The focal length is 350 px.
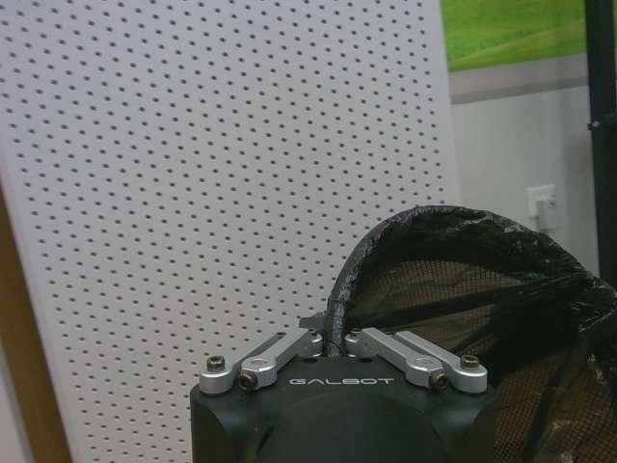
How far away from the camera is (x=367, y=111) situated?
1.225 feet

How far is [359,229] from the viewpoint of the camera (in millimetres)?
385

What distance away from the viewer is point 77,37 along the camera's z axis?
1.079 ft

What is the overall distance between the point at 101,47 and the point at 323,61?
215 mm

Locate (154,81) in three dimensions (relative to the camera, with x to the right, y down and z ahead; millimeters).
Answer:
(-141, -144, 343)

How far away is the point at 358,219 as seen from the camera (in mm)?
383

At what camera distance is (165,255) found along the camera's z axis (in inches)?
14.07

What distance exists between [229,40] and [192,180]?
145 millimetres

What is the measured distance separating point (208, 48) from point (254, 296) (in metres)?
0.258

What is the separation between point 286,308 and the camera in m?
0.383

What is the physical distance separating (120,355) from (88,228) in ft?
0.443

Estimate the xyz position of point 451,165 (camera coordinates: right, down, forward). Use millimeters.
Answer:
(174, -72, 399)

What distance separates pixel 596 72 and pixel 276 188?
0.824 metres

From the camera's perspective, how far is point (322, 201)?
0.377 m

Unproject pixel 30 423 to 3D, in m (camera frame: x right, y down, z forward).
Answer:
(-0.310, 0.226, 0.406)

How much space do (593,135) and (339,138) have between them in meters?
0.747

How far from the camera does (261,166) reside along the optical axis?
364 mm

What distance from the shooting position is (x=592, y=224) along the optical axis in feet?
2.980

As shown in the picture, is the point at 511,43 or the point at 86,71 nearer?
the point at 86,71

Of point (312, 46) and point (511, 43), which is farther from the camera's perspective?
point (511, 43)

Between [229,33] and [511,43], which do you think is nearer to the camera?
[229,33]
